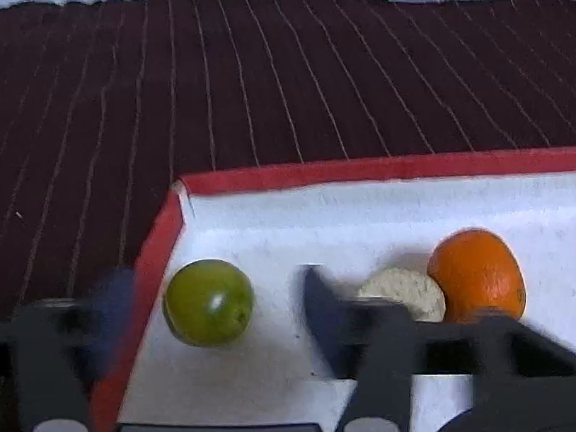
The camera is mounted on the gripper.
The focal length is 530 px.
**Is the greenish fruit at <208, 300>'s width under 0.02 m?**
No.

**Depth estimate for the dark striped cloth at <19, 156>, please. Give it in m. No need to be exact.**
0.34

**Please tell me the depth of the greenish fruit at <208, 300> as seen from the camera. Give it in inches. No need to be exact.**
7

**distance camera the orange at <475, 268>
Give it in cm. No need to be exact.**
17

